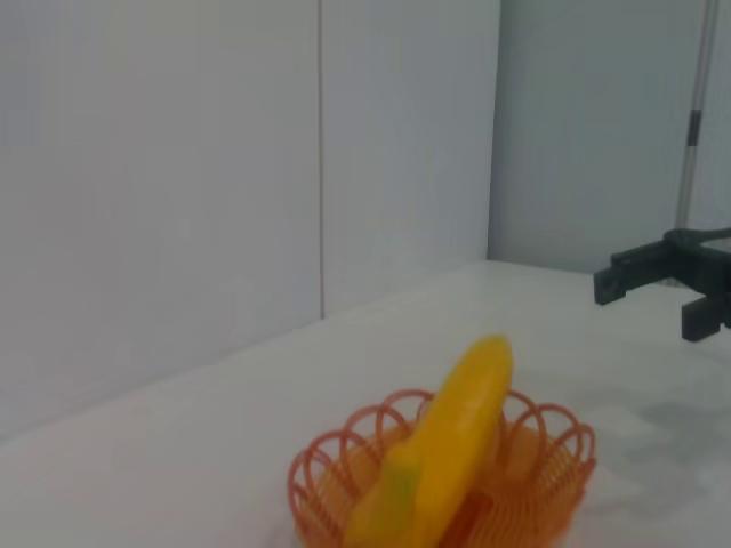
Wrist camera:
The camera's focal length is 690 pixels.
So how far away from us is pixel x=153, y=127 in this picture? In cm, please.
Pixel x=153, y=127 sits about 50.2 cm away.
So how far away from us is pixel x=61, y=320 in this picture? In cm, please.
Pixel x=61, y=320 sits about 46.7 cm away.
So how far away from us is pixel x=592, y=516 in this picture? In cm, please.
Pixel x=592, y=516 sits about 37.0 cm away.
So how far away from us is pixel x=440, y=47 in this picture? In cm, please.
Pixel x=440, y=47 sits about 81.3 cm away.
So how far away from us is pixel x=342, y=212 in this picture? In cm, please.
Pixel x=342, y=212 sits about 69.8 cm away.
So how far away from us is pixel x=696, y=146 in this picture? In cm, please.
Pixel x=696, y=146 sits about 84.7 cm away.
